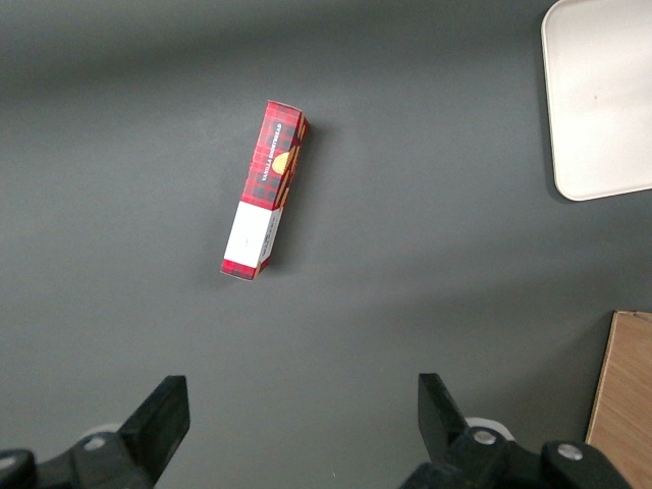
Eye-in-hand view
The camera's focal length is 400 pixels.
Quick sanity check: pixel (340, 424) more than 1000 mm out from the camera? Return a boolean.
false

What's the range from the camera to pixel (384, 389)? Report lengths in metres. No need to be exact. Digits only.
0.59

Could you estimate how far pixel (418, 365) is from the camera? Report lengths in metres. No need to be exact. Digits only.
0.59

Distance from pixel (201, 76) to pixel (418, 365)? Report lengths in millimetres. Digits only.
509

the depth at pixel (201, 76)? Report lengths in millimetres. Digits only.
525

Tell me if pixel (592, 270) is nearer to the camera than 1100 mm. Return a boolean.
true

